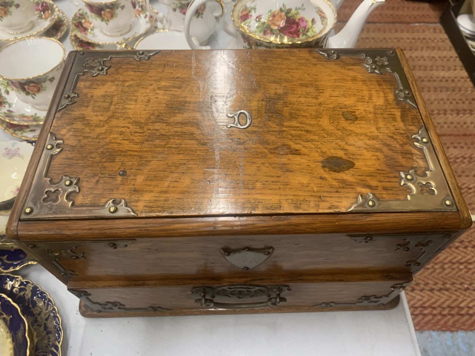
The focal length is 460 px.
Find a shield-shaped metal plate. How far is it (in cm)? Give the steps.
Pixel: (247, 256)
Opposite edges: (224, 257), (270, 255)
Apparent size = √((270 - 224)² + (257 - 255)²) = 46 px
Real size ≈ 4.2 cm
Distance from the camera = focal length · real size / apparent size = 460 · 4.2 / 46 = 42.0 cm
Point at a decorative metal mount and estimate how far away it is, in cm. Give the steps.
Pixel: (60, 192)
Opposite edges: (33, 180), (136, 215)
Apparent size = √((136 - 33)² + (215 - 180)²) = 109 px
Real size ≈ 9.3 cm
Distance from the camera = focal length · real size / apparent size = 460 · 9.3 / 109 = 39.2 cm
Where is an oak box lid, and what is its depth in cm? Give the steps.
Pixel: (226, 155)
Opposite edges: (40, 138), (436, 135)
Apparent size = √((436 - 40)² + (138 - 135)²) = 396 px
Real size ≈ 37.3 cm
Distance from the camera = focal length · real size / apparent size = 460 · 37.3 / 396 = 43.3 cm
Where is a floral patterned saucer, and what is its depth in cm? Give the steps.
Pixel: (57, 27)
Opposite edges: (50, 36), (66, 15)
Apparent size = √((66 - 50)² + (36 - 15)²) = 26 px
Real size ≈ 3.8 cm
Distance from the camera = focal length · real size / apparent size = 460 · 3.8 / 26 = 67.2 cm
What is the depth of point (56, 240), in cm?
38.8
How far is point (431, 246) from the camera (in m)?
0.426
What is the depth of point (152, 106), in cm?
45.7
